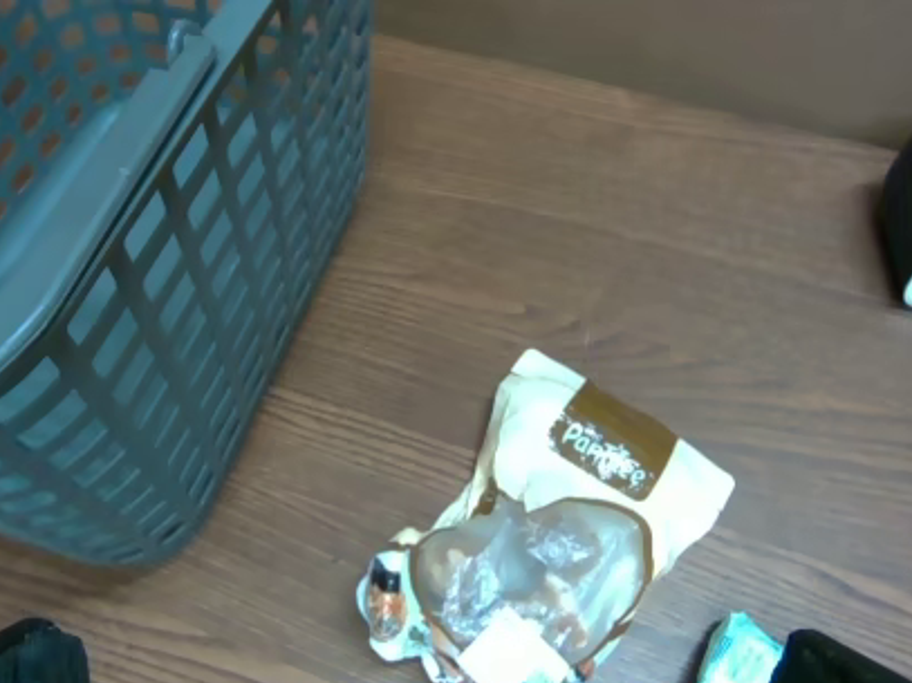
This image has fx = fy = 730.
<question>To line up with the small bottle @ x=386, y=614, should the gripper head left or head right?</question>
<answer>left</answer>
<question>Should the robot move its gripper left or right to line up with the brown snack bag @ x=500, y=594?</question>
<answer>right</answer>
